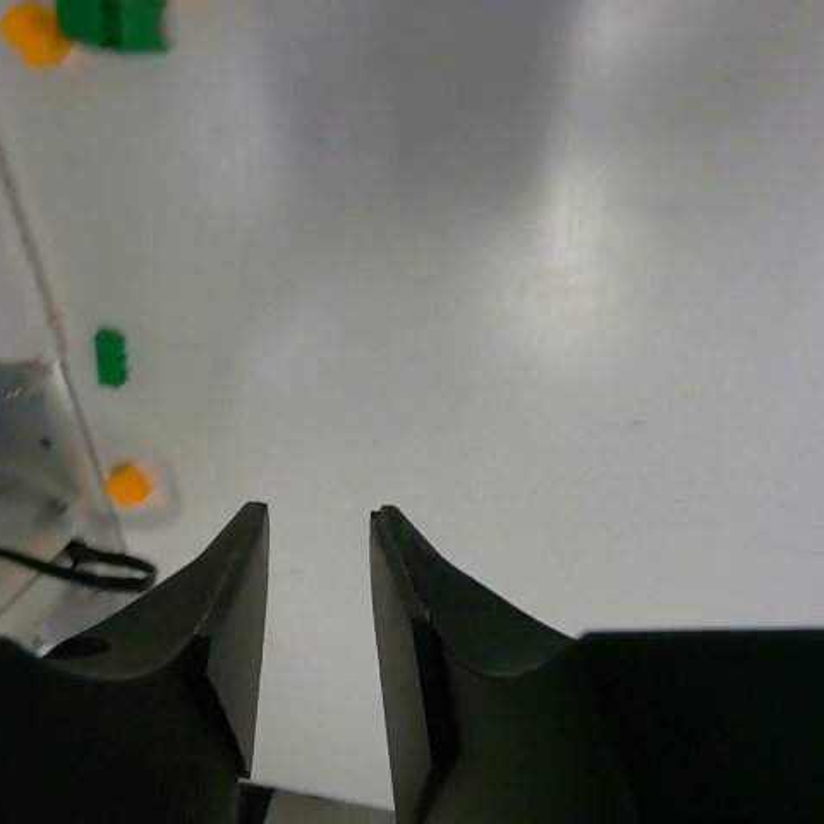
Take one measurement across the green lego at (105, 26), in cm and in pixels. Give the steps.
Real size: about 3.2 cm
Edge pixels: (59, 26), (163, 26)
Size in the image = 163 - 59 = 104 px
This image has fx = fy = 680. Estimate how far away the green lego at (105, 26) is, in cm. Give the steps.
Depth = focal length * real size / size in the image = 680 * 3.2 / 104 = 20.9 cm
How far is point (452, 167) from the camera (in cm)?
21.3
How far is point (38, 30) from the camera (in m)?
0.21
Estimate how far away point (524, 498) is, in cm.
27.8
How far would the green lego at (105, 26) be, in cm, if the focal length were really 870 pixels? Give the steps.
Depth = focal length * real size / size in the image = 870 * 3.2 / 104 = 26.8 cm
